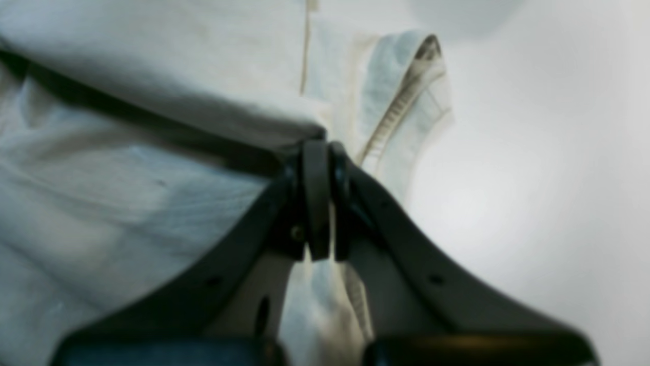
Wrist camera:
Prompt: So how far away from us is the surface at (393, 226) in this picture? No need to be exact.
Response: Around 0.07 m.

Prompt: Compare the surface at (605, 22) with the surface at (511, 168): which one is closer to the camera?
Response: The surface at (511, 168).

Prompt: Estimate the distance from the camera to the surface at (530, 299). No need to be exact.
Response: Around 0.15 m.

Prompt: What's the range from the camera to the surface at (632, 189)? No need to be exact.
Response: Around 0.17 m.

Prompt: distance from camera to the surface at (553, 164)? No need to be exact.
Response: Around 0.16 m.

